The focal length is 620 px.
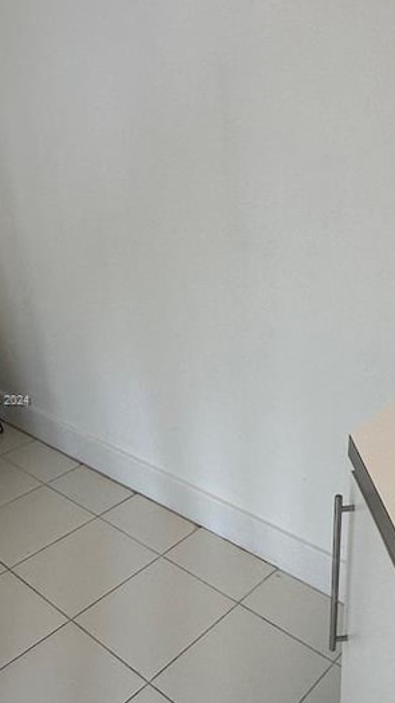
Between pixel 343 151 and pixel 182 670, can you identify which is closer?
pixel 343 151

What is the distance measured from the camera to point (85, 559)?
2.04 m

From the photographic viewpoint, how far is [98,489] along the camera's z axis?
2.43 meters

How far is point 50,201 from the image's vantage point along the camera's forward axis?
2.21m

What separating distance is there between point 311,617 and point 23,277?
1.63 m

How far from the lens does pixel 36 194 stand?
226cm

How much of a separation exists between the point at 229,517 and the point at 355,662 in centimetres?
98

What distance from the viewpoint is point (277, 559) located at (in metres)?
1.88

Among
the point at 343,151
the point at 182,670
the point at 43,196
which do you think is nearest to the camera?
the point at 343,151

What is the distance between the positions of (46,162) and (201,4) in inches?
33.7

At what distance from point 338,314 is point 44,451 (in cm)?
171

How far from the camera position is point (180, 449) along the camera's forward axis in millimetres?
2110

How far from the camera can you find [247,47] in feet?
4.66

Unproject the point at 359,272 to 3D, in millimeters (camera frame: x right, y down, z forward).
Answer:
(364, -170, 1365)

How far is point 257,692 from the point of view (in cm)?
149

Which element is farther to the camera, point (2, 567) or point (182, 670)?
point (2, 567)

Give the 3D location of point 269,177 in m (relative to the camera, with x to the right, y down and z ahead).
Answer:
(0.18, -0.40, 1.47)

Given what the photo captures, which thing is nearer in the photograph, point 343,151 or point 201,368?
point 343,151

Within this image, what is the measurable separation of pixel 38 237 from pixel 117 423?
72cm

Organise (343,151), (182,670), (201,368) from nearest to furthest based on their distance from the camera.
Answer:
(343,151) < (182,670) < (201,368)

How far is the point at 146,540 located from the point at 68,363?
2.50 ft

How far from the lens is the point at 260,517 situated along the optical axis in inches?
74.8

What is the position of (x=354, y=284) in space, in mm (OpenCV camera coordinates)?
(358, -146, 1386)
